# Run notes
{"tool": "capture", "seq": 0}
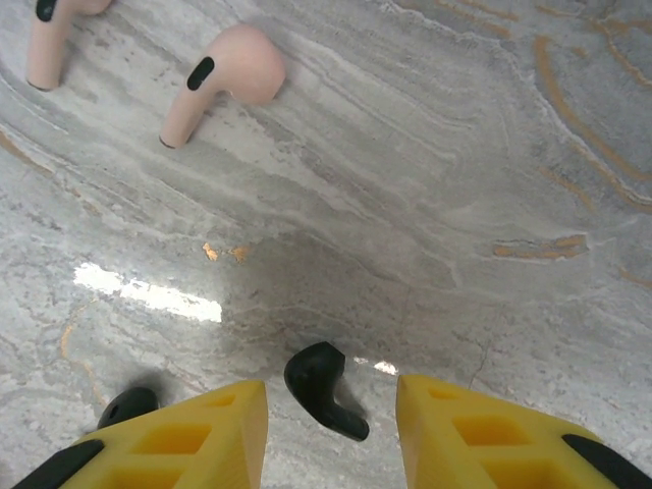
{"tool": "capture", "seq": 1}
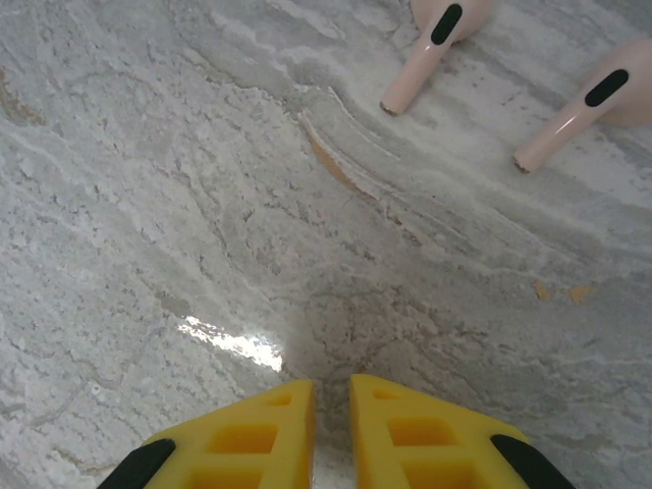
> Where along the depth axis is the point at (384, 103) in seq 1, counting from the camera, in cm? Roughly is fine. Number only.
9
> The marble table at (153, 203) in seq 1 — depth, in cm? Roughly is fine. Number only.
11
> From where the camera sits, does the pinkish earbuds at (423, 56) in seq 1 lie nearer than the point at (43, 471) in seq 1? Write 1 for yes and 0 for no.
1
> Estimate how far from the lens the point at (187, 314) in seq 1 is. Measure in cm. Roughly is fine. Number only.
11
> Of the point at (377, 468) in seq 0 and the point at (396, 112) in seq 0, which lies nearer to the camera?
point at (396, 112) in seq 0
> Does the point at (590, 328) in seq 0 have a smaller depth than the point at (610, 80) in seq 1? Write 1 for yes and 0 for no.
0
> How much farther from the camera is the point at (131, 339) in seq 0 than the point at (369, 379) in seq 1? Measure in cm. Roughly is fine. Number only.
2
